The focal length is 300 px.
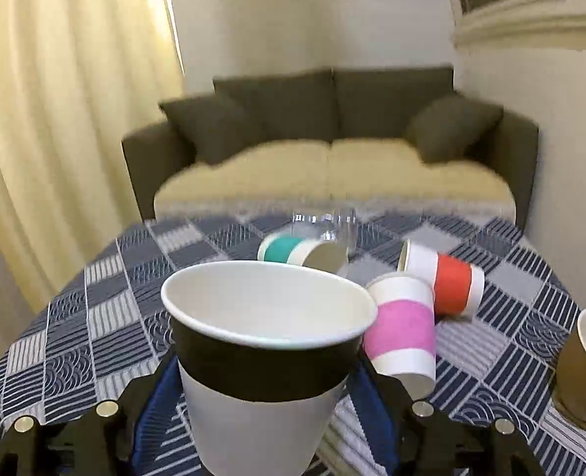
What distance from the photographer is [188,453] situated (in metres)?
0.179

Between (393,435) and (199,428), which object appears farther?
(199,428)

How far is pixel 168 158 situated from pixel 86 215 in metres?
0.372

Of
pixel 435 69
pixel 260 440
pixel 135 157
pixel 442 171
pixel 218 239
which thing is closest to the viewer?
pixel 260 440

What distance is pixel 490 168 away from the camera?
0.833 metres

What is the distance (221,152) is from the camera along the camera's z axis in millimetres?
1039

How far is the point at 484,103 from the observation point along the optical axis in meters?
0.747

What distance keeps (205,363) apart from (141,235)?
0.557 m

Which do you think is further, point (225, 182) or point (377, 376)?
point (225, 182)

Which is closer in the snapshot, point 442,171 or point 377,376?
point 377,376

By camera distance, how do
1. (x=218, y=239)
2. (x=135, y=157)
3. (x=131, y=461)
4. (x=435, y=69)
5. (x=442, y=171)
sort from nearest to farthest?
(x=131, y=461) < (x=218, y=239) < (x=442, y=171) < (x=135, y=157) < (x=435, y=69)

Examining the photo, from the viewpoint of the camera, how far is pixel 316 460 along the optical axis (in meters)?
0.174

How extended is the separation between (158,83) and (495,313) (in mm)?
1637

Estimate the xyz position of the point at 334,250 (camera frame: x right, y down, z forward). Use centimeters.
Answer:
(4.5, 1.3, 32.5)

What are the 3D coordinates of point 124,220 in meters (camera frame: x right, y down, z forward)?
(-0.693, -0.089, 1.121)

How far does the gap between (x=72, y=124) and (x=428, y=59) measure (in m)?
1.512

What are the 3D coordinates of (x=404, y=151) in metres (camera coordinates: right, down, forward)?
(0.397, -0.312, 0.995)

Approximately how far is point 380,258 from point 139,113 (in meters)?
1.285

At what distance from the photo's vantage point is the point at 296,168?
931 millimetres

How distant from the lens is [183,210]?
914mm

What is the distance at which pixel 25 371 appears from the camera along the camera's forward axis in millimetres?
243

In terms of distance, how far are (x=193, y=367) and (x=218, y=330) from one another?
1.8 centimetres

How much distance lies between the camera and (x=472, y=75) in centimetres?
101.5
